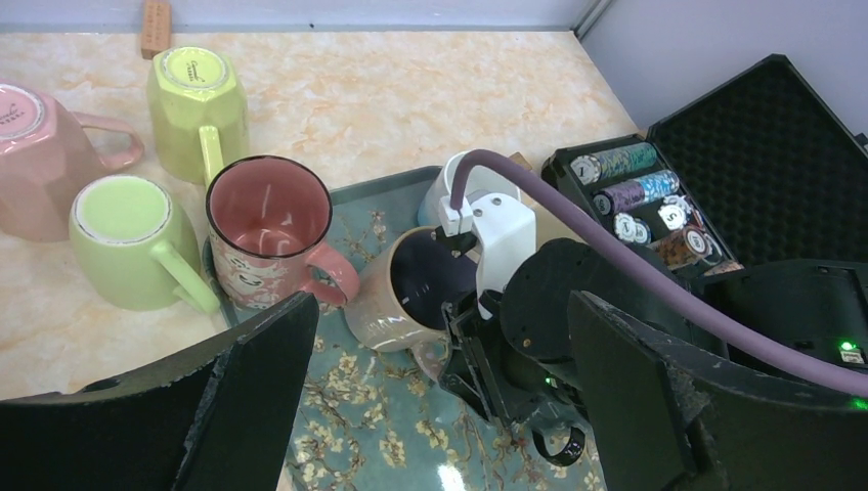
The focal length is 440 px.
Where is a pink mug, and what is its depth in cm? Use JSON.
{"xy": [266, 198], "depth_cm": 37.4}
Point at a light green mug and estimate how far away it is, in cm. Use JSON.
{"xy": [131, 227], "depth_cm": 29.7}
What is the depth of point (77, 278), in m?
0.359
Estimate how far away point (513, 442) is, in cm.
43.4
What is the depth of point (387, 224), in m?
0.490
